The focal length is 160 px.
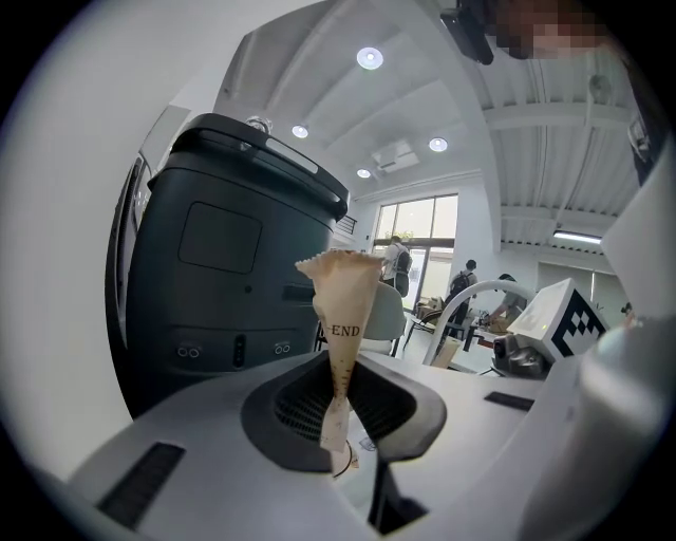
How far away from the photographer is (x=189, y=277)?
0.243 meters

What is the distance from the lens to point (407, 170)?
4.893 m

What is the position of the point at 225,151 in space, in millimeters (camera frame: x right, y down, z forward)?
(-229, -248, 241)

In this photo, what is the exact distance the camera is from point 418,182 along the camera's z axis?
4584 mm

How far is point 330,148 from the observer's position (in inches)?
189.07

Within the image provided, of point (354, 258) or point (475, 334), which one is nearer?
point (354, 258)

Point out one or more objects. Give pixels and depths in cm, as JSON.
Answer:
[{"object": "dark machine", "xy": [227, 264], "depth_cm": 28.8}]

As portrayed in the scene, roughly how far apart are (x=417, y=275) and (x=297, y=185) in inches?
211.67

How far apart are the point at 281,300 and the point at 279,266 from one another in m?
0.085

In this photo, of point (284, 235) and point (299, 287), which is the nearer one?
point (284, 235)

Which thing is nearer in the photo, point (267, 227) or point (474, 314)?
point (267, 227)

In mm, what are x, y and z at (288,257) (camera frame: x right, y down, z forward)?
(-119, -37, 382)

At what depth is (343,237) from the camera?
6789 mm

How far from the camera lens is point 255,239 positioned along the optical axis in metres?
0.320

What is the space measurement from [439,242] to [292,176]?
17.599 ft

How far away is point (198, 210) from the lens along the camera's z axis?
23.8 centimetres

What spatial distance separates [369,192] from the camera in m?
6.230

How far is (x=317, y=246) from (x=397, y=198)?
643.3 cm
